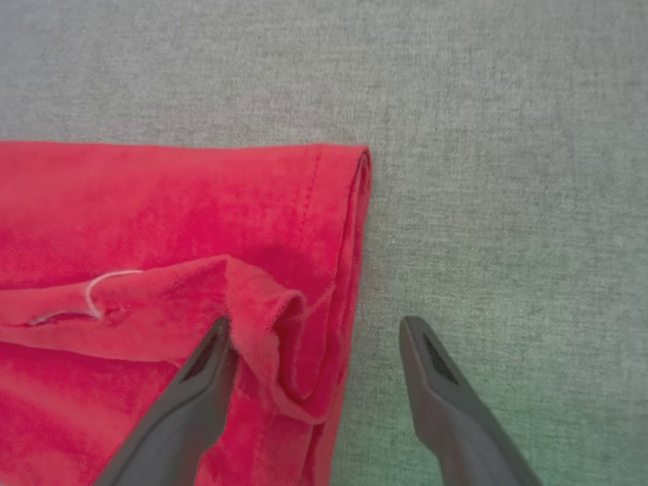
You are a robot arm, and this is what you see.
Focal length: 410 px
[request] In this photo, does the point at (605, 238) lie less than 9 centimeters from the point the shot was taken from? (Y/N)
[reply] N
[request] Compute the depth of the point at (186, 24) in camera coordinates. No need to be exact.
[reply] 17 centimeters
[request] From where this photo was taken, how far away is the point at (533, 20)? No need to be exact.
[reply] 15 centimeters
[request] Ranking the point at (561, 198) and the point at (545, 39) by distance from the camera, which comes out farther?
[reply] the point at (545, 39)
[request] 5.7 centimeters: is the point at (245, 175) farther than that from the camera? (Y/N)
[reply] Y
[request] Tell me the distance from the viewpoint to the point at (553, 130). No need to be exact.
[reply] 13 centimeters
